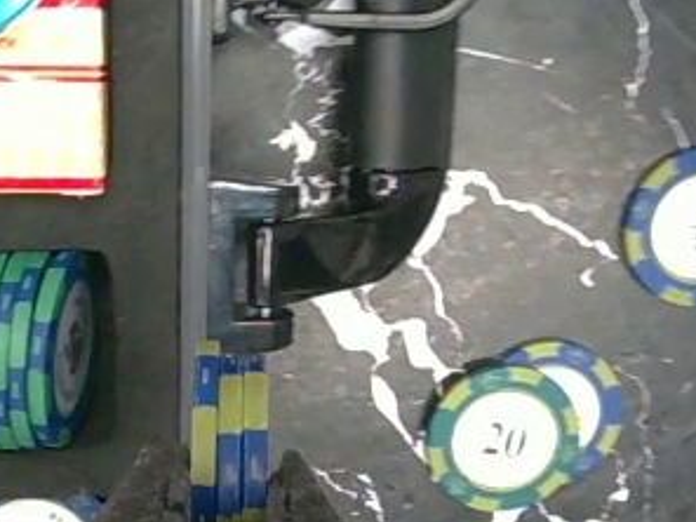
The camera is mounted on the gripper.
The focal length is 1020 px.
Input: does the spot at pixel 530,466 exceed 480 millimeters in distance from the camera
(Y/N)
Output: N
Input: In terms of distance to the camera, which is greater: the spot at pixel 27,318 or the spot at pixel 668,506?
Output: the spot at pixel 668,506
Input: Can you tell how far the spot at pixel 581,121 is from the camera (millimetres)?
Output: 256 millimeters
Input: How far back from the lens is the spot at pixel 179,135 (millimetres)?
Output: 191 millimeters
Input: Please report the distance between the lens and the spot at pixel 563,292. (in millimetres)
Output: 264 millimeters
